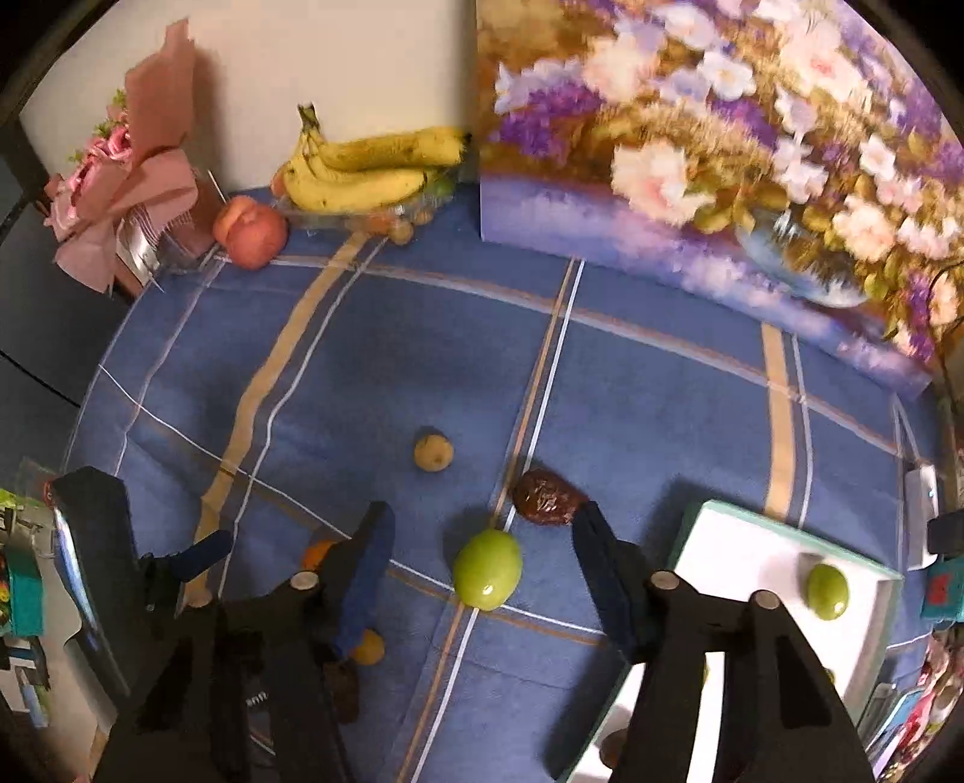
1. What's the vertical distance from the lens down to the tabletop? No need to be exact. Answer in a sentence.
The lens's height over the tabletop is 10 inches.
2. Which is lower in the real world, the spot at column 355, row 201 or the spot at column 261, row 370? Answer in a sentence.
The one that's lower is the spot at column 261, row 370.
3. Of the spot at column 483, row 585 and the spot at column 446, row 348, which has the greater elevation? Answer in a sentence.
Of the spot at column 483, row 585 and the spot at column 446, row 348, the spot at column 483, row 585 is higher.
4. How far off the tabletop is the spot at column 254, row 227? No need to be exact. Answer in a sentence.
Measured up from the tabletop, the spot at column 254, row 227 is at 2 inches.
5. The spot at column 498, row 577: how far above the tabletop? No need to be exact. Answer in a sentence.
The spot at column 498, row 577 is 1 inch above the tabletop.
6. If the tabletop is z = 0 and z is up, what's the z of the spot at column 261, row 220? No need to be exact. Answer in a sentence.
The spot at column 261, row 220 is 2 inches above the tabletop.
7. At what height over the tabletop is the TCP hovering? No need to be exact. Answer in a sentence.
The fingertips are 4 inches off the tabletop.
